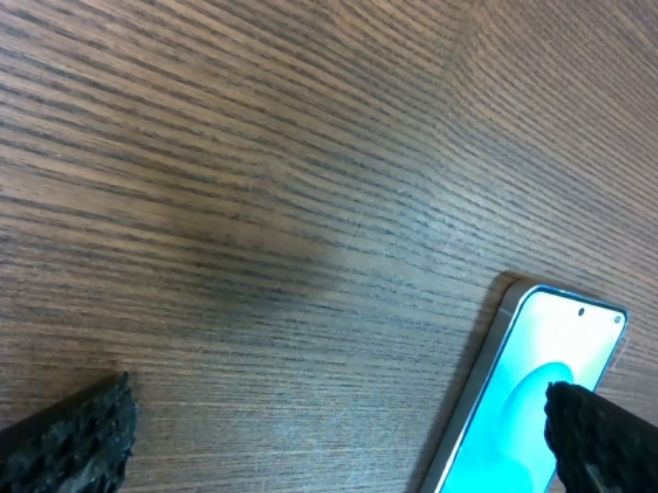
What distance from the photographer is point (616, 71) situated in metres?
0.139

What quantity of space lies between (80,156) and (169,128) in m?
0.017

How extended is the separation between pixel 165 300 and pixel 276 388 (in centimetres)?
3.9

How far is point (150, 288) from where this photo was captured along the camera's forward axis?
0.095 m

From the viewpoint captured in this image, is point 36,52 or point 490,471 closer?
point 36,52

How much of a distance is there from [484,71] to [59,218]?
10.5cm

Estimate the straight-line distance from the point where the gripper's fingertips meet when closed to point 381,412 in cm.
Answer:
4.8

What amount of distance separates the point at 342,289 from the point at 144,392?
0.052 m

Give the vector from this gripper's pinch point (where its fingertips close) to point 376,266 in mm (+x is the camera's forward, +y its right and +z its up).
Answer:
(24, 10, 29)

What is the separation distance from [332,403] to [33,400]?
0.072 m

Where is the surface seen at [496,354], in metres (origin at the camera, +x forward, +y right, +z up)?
(0.144, 0.055, -0.035)

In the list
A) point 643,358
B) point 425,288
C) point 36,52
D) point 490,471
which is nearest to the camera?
point 36,52

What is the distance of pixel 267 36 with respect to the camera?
90mm

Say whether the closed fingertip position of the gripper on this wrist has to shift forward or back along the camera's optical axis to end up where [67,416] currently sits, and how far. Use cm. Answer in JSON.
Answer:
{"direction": "back", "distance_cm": 1.8}

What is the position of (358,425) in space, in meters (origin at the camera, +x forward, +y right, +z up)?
(0.135, 0.009, -0.054)

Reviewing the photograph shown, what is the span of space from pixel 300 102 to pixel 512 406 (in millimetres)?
127

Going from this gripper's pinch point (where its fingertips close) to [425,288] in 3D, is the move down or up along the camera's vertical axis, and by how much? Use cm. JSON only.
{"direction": "up", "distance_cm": 2.2}

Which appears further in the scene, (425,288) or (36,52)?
(425,288)

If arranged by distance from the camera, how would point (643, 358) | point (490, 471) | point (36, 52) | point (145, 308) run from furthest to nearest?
point (643, 358) > point (490, 471) > point (145, 308) > point (36, 52)

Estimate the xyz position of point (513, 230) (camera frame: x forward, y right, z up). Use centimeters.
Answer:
(14.0, 5.9, 0.5)

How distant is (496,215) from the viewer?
0.439 ft

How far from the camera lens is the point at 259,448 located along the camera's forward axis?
121 mm

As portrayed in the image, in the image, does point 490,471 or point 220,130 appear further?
point 490,471

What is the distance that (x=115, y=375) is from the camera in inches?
3.82

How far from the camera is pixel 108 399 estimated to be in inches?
3.51

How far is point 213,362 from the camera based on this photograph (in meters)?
0.107

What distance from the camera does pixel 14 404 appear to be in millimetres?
90
